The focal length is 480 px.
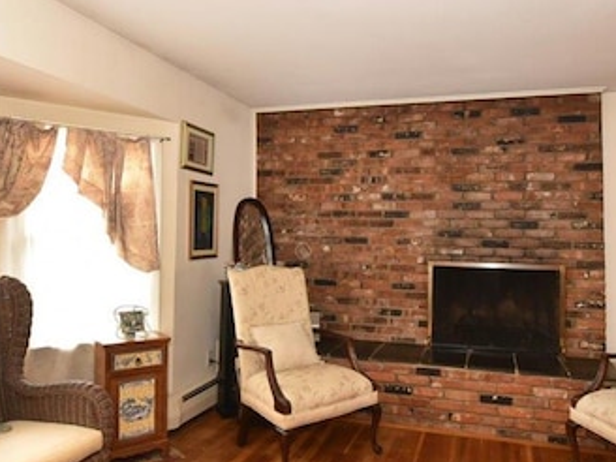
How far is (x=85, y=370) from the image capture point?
3.15m

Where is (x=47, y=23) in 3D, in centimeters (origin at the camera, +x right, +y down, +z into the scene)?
(-126, -102, 247)

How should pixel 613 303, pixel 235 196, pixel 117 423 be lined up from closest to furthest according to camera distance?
pixel 117 423, pixel 613 303, pixel 235 196

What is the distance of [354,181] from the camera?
166 inches

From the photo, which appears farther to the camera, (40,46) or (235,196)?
(235,196)

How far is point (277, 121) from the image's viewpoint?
14.6 feet

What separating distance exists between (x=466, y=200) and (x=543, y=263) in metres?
0.79

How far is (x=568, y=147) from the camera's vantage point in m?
3.65

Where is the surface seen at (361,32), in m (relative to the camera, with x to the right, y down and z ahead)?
(0.32, -1.12, 2.72)

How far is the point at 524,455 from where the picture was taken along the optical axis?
298cm

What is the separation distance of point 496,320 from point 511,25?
225 centimetres

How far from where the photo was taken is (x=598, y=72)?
10.5ft

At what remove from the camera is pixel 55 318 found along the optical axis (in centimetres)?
304

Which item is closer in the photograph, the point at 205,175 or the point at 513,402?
the point at 513,402

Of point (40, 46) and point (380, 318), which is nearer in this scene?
point (40, 46)

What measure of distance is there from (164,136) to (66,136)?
615 mm

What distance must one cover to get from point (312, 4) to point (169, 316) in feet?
7.35

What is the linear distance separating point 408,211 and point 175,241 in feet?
6.28

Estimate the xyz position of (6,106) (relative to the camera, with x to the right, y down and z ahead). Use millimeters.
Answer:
(-1819, -757, 3072)

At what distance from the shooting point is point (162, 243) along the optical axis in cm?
342

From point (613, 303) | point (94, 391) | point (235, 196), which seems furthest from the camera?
point (235, 196)

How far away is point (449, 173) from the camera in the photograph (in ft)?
13.0

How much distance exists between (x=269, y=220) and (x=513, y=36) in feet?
8.26
